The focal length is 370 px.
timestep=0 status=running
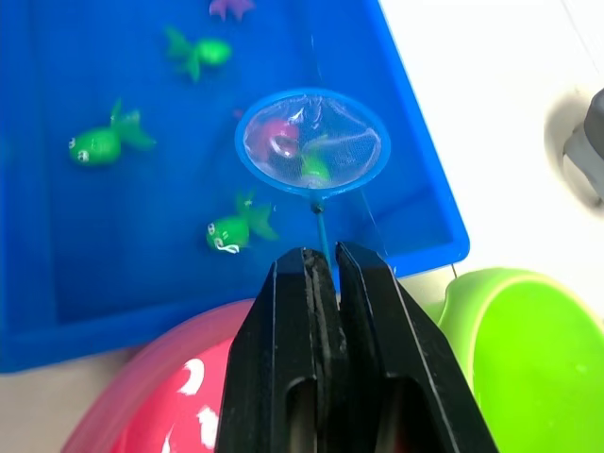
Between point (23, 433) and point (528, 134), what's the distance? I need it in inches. 17.6 inches
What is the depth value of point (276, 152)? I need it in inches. 7.1 inches
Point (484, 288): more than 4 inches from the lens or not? yep
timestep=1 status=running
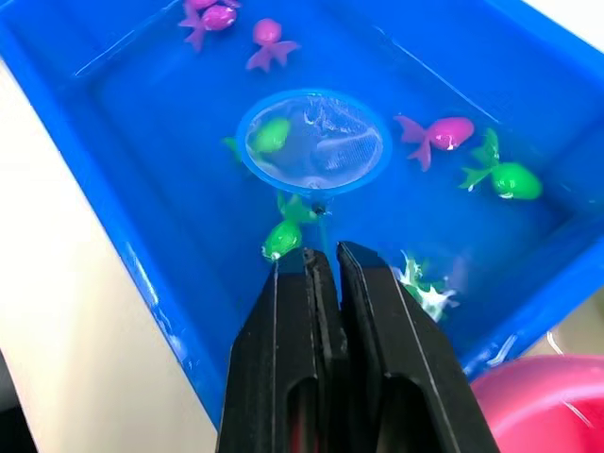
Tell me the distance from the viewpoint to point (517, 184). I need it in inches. 7.1 inches
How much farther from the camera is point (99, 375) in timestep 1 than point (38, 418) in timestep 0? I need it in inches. 1.8 inches
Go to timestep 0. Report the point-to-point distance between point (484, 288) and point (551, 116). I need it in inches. 13.3 inches
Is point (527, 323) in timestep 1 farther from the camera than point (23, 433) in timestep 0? nope
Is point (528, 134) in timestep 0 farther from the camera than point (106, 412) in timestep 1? yep
